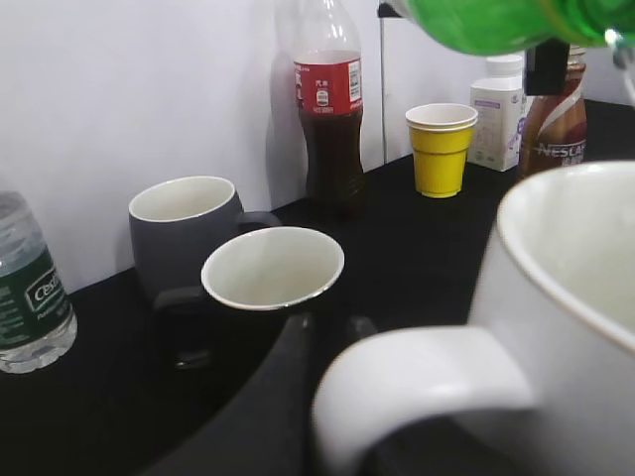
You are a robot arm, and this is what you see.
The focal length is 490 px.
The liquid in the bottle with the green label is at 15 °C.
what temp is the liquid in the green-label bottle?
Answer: 15 °C
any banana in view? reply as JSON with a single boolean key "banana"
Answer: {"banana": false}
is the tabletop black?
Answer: Yes, it's black.
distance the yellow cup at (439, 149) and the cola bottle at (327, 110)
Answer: About 125 millimeters apart.
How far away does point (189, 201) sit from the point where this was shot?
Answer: 394 millimeters, roughly.
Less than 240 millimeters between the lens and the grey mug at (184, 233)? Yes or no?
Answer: no
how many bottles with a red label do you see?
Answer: There is one bottle with a red label.
